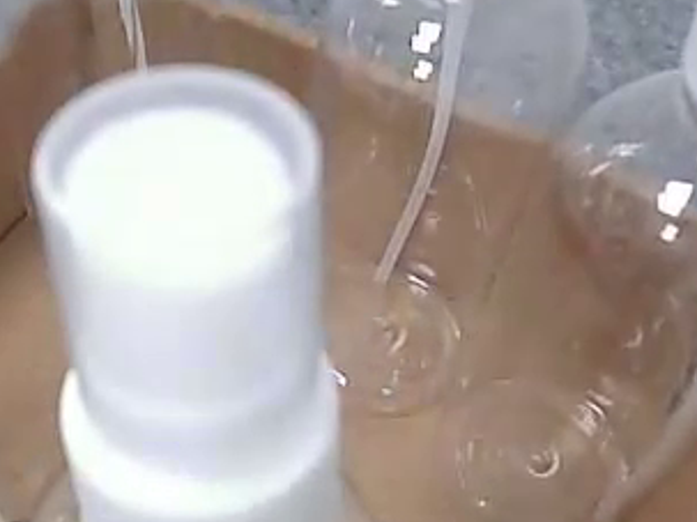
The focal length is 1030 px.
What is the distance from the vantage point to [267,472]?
0.084 m

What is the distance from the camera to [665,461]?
19.9 cm

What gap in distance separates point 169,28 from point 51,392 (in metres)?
0.083

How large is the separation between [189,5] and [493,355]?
104 millimetres

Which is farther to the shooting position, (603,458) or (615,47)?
(615,47)

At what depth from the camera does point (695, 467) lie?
188mm

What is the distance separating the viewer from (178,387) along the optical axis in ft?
0.245

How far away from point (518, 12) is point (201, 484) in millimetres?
98

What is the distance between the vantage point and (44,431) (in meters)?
0.215

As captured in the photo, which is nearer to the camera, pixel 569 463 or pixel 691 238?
pixel 691 238

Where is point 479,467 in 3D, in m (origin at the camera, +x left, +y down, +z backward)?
(-0.028, 0.045, -0.224)

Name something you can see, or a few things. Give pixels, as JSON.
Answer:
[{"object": "clear spray bottle", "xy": [182, 394]}]

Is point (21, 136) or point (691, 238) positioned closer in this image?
point (691, 238)

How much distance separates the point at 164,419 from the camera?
77 millimetres

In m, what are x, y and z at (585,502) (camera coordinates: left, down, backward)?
(-0.050, 0.051, -0.221)

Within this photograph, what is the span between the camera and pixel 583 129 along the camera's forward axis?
0.532ft

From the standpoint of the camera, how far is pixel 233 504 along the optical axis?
0.276ft

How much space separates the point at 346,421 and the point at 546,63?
0.313 ft
